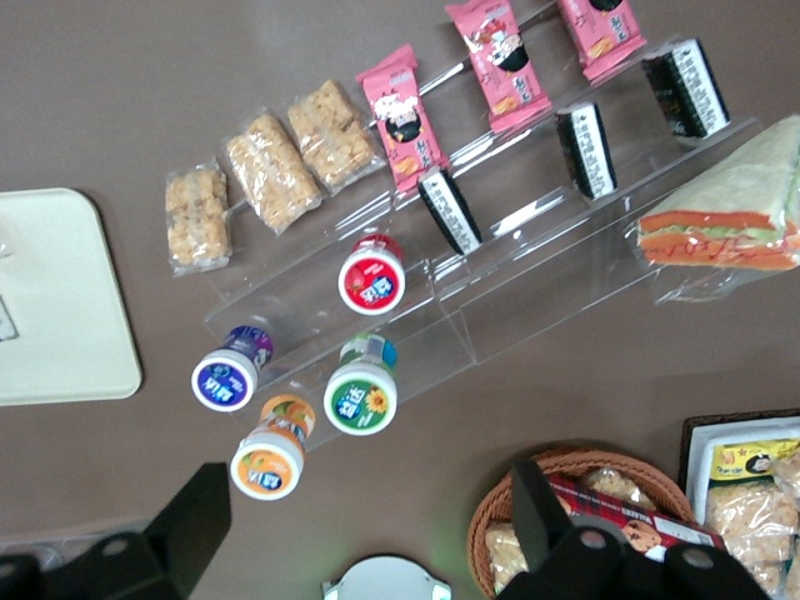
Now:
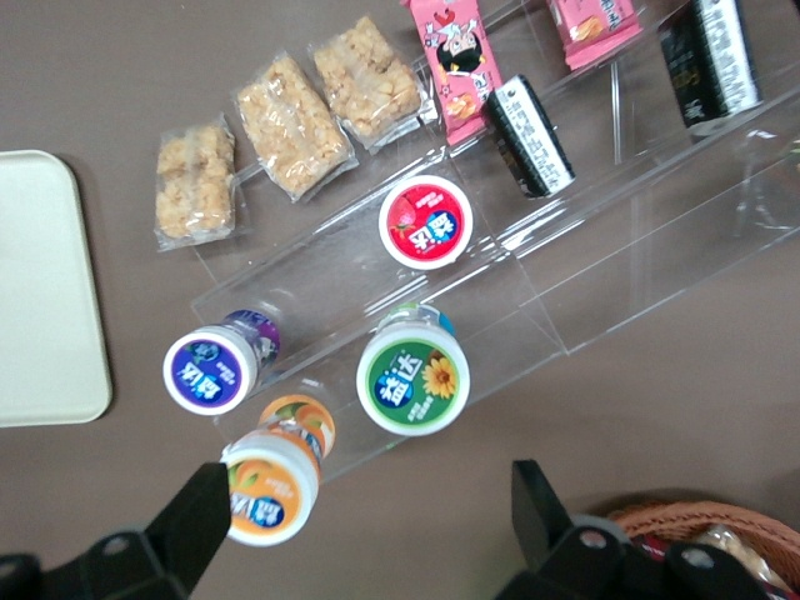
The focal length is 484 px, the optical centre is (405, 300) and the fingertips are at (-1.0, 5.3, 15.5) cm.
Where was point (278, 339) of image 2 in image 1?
[271, 345]
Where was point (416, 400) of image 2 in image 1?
[362, 414]
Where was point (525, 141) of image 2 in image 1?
[445, 218]
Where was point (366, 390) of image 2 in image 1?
[330, 409]
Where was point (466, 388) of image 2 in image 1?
[394, 406]
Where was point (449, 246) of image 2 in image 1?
[388, 300]
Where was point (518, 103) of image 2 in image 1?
[439, 190]
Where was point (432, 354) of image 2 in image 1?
[371, 387]
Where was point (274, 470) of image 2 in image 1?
[273, 456]
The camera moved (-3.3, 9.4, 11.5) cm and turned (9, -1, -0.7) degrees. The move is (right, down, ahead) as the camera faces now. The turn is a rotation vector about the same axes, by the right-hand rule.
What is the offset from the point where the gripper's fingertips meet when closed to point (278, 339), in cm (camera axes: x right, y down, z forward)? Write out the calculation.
Match in image 1: (271, 345)
Lens distortion: small
Corrected for the turn = (271, 345) rotated by (-9, 1, 0.7) degrees = (276, 421)
Shift in y = 421 - 339 = 82 px
Pixels from centre = 421 - 300 = 121 px
Depth = (focal length * move down - pixels from centre * move ahead) / shift = (484 * 9.4 - 121 * 11.5) / 82 = (4549.6 - 1391.5) / 82 = 3158.1 / 82 = 38.5 cm
Right of the camera = (x - centre x) * depth / focal length = (278 - 405) * 38.5 / 484 = -10.1 cm
Down from the camera = (y - centre y) * depth / focal length = (339 - 300) * 38.5 / 484 = 3.1 cm
From the fingertips = (right, down, depth) - fingertips = (-10.1, 3.1, 38.5) - (-1.0, 5.3, 15.5) = (-9.1, -2.2, 23.0) cm
Between the fingers? no
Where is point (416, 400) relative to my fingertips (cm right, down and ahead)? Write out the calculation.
Match in image 1: (362, 414)
Lens distortion: small
Corrected for the turn = (362, 414) rotated by (-9, 1, 0.7) degrees = (367, 497)
Shift in y = 497 - 400 = 97 px
Pixels from centre = 497 - 300 = 197 px
Depth = (focal length * move down - pixels from centre * move ahead) / shift = (484 * 9.4 - 197 * 11.5) / 97 = (4549.6 - 2265.5) / 97 = 2284.1 / 97 = 23.5 cm
Right of the camera = (x - centre x) * depth / focal length = (416 - 405) * 23.5 / 484 = 0.5 cm
Down from the camera = (y - centre y) * depth / focal length = (400 - 300) * 23.5 / 484 = 4.9 cm
From the fingertips = (right, down, depth) - fingertips = (0.5, 4.9, 23.5) - (-1.0, 5.3, 15.5) = (1.5, -0.4, 8.0) cm
Between the fingers? no
